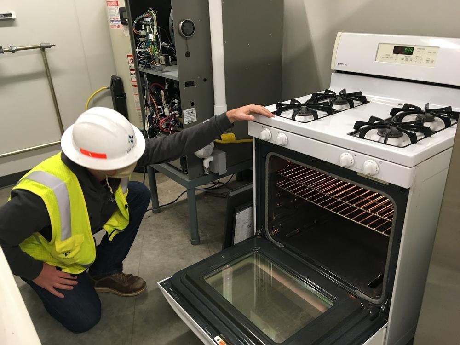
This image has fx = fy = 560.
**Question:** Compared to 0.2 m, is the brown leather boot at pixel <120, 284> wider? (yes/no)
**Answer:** No.

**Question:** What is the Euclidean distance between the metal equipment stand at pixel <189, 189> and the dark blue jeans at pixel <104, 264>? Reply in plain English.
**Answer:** The metal equipment stand at pixel <189, 189> and the dark blue jeans at pixel <104, 264> are 0.49 m apart.

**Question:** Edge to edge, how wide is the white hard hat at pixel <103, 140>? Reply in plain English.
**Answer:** Measured across, the white hard hat at pixel <103, 140> comes to 0.28 m.

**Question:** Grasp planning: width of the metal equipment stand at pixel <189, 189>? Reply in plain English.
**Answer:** From the image, the width of the metal equipment stand at pixel <189, 189> is estimated at 0.48 m.

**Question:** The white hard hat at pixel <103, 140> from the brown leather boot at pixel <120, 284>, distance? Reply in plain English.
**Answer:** The white hard hat at pixel <103, 140> and the brown leather boot at pixel <120, 284> are 0.78 m apart.

